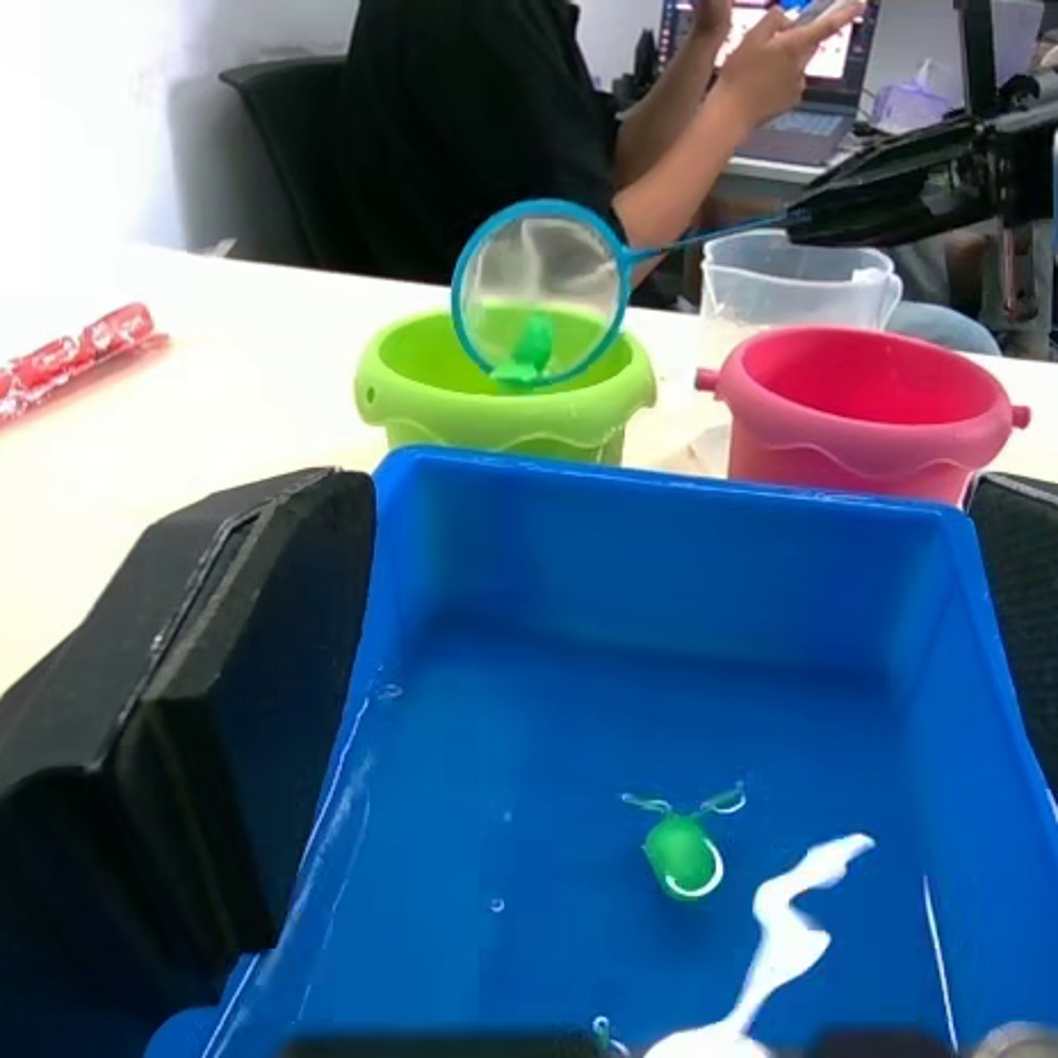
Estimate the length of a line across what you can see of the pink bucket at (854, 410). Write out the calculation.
True size ≈ 11.3 cm
Endpoints: (717, 394), (1011, 430)
Size in the image = √((1011 - 717)² + (430 - 394)²) = 296 px
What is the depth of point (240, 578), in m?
0.07
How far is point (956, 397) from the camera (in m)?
0.35
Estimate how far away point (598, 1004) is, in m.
0.22
